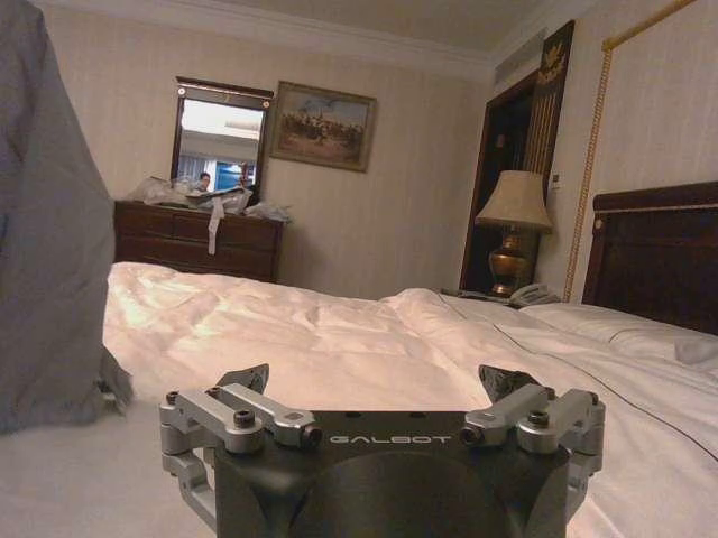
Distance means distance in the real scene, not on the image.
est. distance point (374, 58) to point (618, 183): 2.38 m
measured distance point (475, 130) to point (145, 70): 2.77 m
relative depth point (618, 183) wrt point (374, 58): -1.61 m
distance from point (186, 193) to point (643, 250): 2.84 m
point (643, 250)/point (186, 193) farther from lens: point (186, 193)
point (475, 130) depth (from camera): 3.83 m
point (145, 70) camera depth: 3.47 m
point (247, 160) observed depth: 3.59 m
